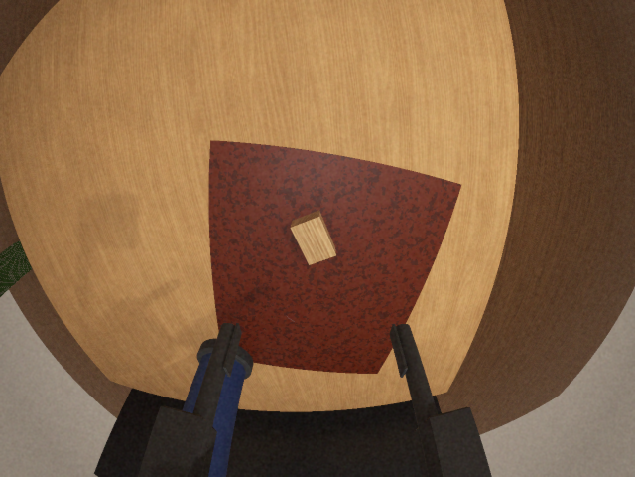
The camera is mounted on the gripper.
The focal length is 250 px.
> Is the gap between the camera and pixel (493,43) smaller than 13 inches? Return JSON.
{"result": true}
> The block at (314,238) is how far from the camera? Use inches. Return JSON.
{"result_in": 9.2}
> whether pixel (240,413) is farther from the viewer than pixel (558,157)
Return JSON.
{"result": false}
